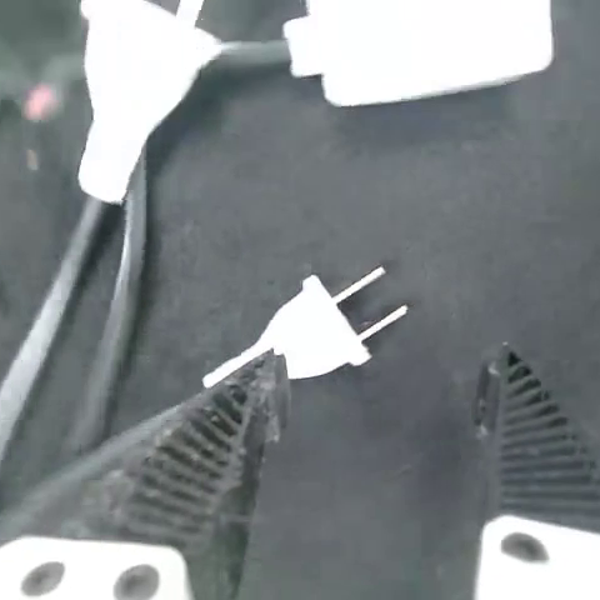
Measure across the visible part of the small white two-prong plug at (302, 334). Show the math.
True size: about 2.2 cm
Edges: (293, 298), (313, 377)
Size in pixels = sqrt((313 - 293)^2 + (377 - 298)^2) = 81 px
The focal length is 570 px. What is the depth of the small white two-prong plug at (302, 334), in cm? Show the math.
Distance = focal length * true size / size in pixels = 570 * 2.2 / 81 = 15.5 cm
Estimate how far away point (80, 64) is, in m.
0.129
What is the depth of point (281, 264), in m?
0.146
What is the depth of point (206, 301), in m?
0.144
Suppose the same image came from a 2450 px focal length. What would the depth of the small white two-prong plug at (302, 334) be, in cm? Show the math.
Distance = focal length * true size / size in pixels = 2450 * 2.2 / 81 = 66.5 cm
